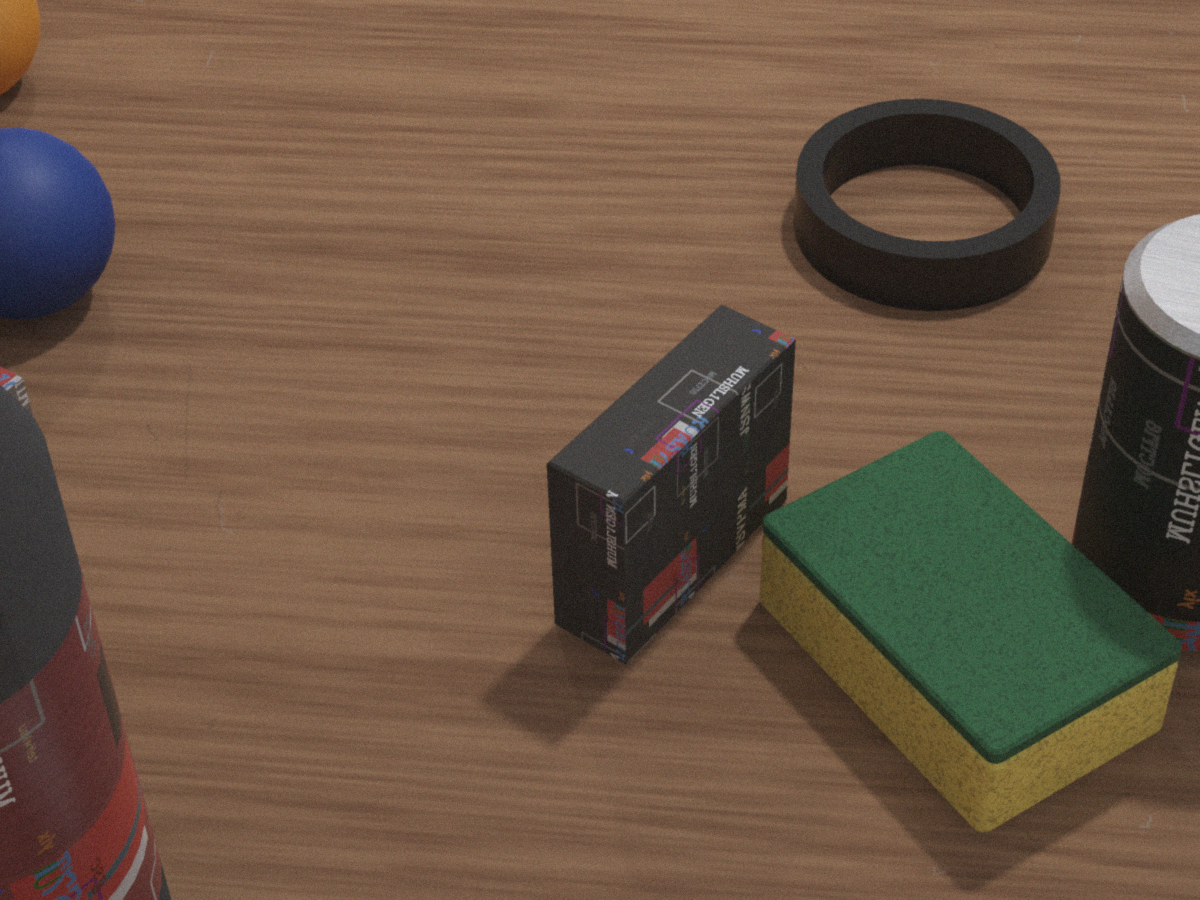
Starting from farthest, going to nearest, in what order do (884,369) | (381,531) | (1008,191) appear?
(1008,191) → (884,369) → (381,531)

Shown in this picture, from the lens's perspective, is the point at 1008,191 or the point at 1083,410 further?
the point at 1008,191

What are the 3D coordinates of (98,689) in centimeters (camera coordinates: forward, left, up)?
(49.5, 11.4, -5.4)

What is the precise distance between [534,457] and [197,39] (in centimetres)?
28.9

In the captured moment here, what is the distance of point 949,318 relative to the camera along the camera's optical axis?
769mm

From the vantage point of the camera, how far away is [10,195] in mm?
732

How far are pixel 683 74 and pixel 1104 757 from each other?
14.44 inches

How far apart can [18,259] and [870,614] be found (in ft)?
1.037

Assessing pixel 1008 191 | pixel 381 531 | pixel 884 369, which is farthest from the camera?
pixel 1008 191

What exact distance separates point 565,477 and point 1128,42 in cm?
39.2

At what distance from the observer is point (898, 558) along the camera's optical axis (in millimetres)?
636

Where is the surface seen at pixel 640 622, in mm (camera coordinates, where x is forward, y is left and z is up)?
(653, -12, -52)

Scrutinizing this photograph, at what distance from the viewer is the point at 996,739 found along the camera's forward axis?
588 mm

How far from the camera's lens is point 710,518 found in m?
0.662

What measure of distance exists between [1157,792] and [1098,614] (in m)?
0.054

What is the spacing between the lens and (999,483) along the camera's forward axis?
65.7cm

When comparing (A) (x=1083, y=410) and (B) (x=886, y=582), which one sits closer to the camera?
(B) (x=886, y=582)

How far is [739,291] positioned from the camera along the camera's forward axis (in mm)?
782

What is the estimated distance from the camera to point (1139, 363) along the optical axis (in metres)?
0.596

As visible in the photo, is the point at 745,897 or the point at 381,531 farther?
the point at 381,531

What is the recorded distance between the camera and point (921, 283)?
764mm

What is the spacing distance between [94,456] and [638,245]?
0.212 meters

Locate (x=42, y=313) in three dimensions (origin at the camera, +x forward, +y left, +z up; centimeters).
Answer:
(76.0, 19.4, 4.7)
